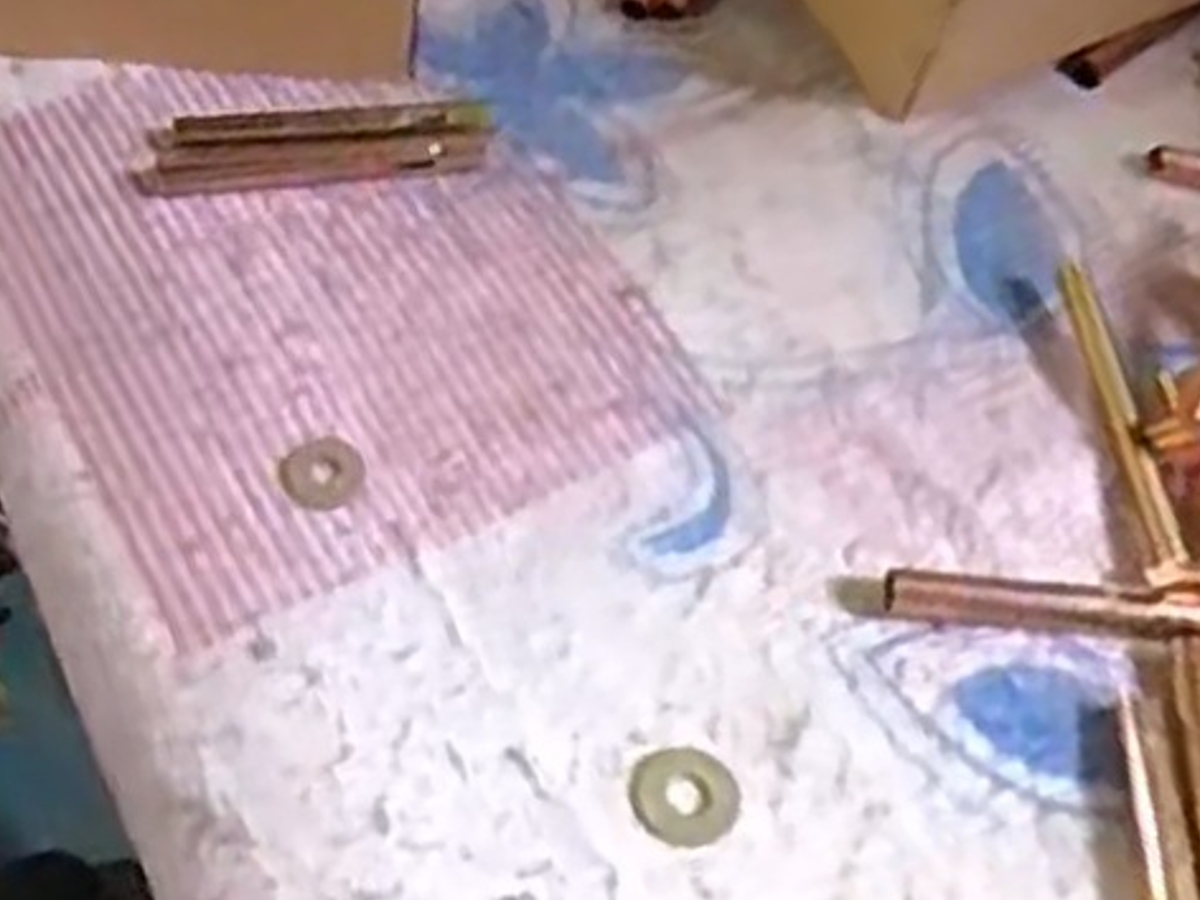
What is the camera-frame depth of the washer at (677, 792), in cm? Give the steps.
Edges: (627, 798), (741, 798)
True size across the view ≈ 2.8 cm
Size in the image = 741 − 627 = 114 px
Focal length ≈ 1710 px
Distance = focal length × true size ÷ size in the image = 1710 × 2.8 ÷ 114 = 42.0 cm
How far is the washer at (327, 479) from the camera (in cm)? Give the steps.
Edges: (276, 474), (366, 474)
True size across the view ≈ 2.4 cm
Size in the image = 366 − 276 = 90 px
Distance = focal length × true size ÷ size in the image = 1710 × 2.4 ÷ 90 = 45.6 cm
